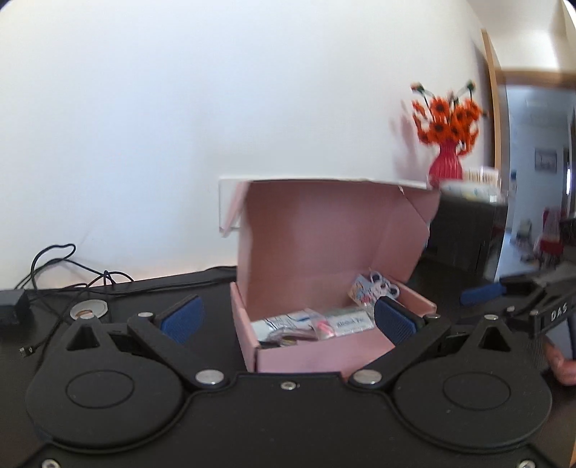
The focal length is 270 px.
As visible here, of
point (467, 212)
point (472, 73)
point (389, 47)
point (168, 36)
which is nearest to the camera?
point (168, 36)

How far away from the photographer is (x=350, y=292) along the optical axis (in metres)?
0.311

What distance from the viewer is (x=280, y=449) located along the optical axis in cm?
3.7

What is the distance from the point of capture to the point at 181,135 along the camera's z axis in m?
0.404

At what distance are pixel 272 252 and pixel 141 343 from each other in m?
0.192

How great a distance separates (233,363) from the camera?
0.228 m

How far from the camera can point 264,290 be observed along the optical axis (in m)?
0.279

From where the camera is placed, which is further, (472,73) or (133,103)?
(472,73)

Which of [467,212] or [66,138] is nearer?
[66,138]

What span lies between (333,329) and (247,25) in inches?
21.71

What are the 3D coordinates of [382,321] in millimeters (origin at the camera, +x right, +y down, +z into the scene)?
(49, 45, 130)

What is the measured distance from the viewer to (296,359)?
0.185 m

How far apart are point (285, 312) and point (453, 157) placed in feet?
2.272

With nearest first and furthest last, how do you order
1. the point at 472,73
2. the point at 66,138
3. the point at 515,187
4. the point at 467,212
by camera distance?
the point at 66,138 → the point at 467,212 → the point at 472,73 → the point at 515,187

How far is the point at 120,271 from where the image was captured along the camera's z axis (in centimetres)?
36.9

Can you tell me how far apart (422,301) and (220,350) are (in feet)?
0.681

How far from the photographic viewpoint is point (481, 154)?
1.197 metres

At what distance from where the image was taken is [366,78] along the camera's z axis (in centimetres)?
60.8

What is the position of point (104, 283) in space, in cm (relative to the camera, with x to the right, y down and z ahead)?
(-29.1, 7.6, 34.9)

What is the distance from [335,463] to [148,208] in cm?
44.2

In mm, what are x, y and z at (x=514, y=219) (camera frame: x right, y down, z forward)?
(3388, -237, 2966)

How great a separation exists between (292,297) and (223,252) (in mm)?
230

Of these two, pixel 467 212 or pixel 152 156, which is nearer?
pixel 152 156
